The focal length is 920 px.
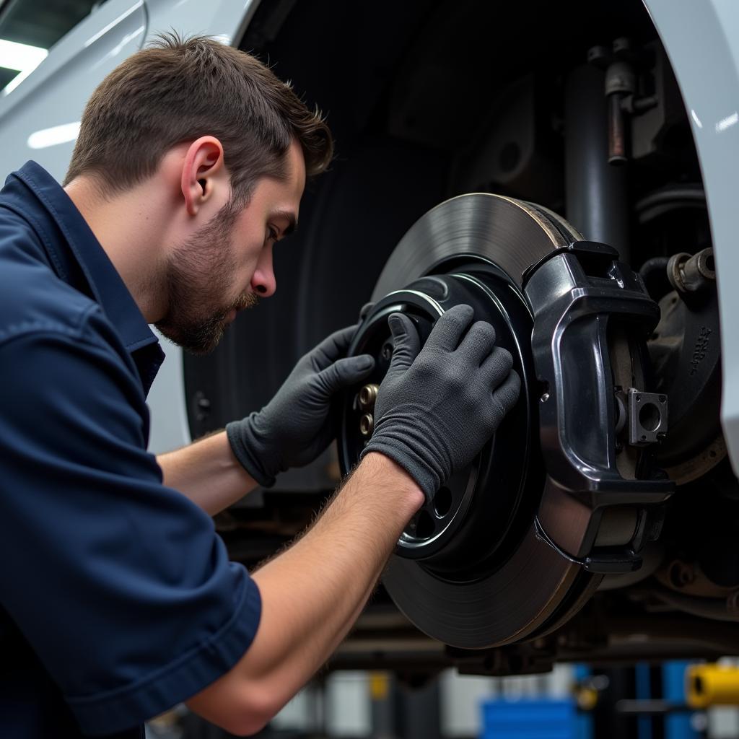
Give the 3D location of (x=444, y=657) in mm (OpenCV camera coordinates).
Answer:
(134, 516, 1649)

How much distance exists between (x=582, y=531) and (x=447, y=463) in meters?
0.13

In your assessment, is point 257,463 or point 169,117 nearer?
point 169,117

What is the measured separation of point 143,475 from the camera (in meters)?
0.67

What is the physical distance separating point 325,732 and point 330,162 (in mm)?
5877

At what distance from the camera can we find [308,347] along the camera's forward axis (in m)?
1.28

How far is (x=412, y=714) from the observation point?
19.0 feet

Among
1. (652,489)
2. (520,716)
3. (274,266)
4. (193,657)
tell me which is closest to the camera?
(193,657)

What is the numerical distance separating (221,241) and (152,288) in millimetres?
84

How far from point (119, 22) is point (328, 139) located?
369mm

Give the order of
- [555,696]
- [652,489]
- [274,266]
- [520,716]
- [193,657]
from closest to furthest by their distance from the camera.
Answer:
[193,657], [652,489], [274,266], [520,716], [555,696]

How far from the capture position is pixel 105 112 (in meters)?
0.94

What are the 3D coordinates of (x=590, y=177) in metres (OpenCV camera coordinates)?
(0.25, -0.22, 1.04)

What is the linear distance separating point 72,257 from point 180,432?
0.43m

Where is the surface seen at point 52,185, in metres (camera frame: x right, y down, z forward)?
(-0.29, -0.17, 0.83)

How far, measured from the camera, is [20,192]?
2.73ft

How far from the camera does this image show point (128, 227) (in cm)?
89

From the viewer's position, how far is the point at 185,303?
953mm

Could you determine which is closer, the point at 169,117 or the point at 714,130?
the point at 714,130

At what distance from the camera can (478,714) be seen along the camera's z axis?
18.7 feet

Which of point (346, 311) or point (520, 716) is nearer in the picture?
point (346, 311)

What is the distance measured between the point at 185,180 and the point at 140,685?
0.47 m

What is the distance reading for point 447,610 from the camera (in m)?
0.97
